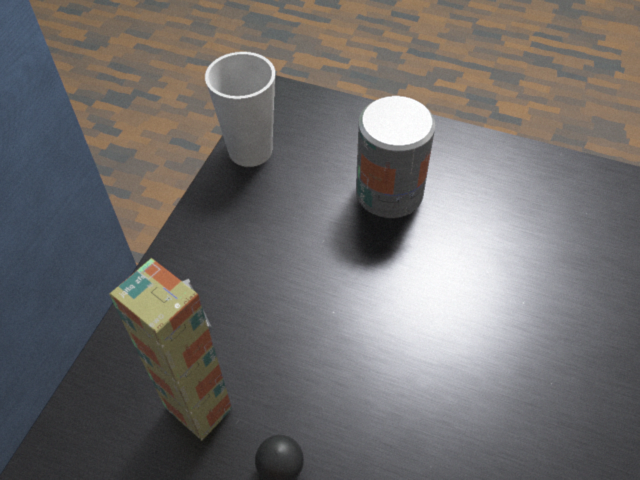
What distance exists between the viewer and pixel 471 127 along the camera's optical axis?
2.663 ft

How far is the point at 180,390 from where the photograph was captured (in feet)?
1.669

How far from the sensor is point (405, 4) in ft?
8.019

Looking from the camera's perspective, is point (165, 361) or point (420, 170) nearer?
point (165, 361)

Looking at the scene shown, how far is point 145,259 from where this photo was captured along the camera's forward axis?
27.79 inches

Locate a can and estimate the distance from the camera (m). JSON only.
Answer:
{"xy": [393, 156], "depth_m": 0.653}

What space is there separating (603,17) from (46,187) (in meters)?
2.029

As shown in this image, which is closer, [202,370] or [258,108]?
[202,370]

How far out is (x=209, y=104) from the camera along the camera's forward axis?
7.063 ft

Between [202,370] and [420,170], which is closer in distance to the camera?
[202,370]

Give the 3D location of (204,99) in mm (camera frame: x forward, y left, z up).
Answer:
(2167, 363, 442)

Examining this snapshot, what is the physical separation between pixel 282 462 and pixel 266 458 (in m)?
0.013

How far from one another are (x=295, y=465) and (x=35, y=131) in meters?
0.732

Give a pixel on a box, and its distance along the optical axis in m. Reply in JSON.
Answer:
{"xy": [174, 345], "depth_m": 0.465}

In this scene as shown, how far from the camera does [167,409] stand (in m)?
0.606

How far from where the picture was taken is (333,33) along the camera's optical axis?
2.353m

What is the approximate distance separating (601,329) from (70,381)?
496 mm

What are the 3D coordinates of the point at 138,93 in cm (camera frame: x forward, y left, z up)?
(218.7, 57.6, 46.5)

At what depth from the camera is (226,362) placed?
2.087ft
